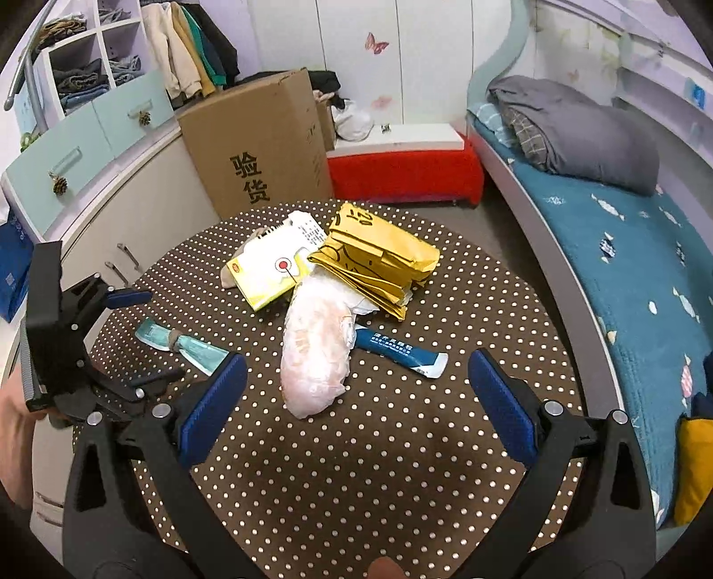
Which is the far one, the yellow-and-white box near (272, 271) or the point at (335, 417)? Between the yellow-and-white box near (272, 271) and the point at (335, 417), the object deeper in the scene is the yellow-and-white box near (272, 271).
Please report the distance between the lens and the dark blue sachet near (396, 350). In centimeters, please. From where the picture was taken, the dark blue sachet near (396, 350) is about 19.6 cm away.
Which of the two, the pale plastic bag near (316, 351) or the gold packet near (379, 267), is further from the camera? Between the gold packet near (379, 267) and the pale plastic bag near (316, 351), the one that lies farther from the camera is the gold packet.
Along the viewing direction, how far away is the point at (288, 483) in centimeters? In this image, the depth of the point at (288, 483) is roughly 14.8 cm.
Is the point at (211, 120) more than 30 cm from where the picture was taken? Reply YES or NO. YES
